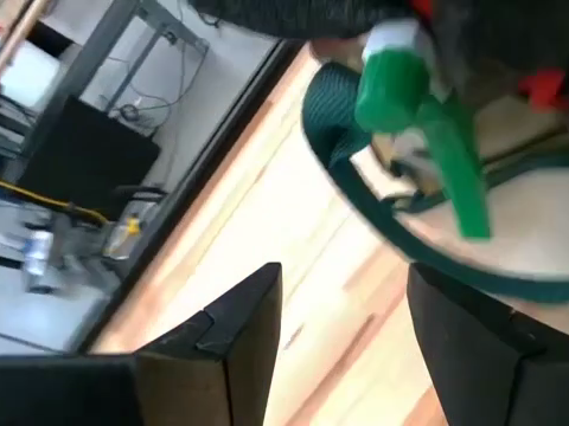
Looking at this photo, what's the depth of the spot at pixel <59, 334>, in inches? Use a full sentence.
The spot at pixel <59, 334> has a depth from the camera of 87.7 inches.
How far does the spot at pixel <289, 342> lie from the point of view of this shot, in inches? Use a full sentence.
Measured from the camera, the spot at pixel <289, 342> is 10.7 inches away.
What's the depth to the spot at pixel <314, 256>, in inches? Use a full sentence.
The spot at pixel <314, 256> is at a depth of 11.3 inches.
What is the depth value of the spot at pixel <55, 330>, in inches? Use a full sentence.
The distance between the camera and the spot at pixel <55, 330> comes out to 89.6 inches.
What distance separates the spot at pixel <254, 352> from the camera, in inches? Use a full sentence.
From the viewpoint of this photo, the spot at pixel <254, 352> is 3.0 inches away.
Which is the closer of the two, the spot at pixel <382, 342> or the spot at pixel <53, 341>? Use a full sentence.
Depth-wise, of the spot at pixel <382, 342> and the spot at pixel <53, 341>, the nearer is the spot at pixel <382, 342>.
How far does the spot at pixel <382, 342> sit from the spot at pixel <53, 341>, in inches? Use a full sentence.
The real-world distance between the spot at pixel <53, 341> and the spot at pixel <382, 342> is approximately 98.6 inches.
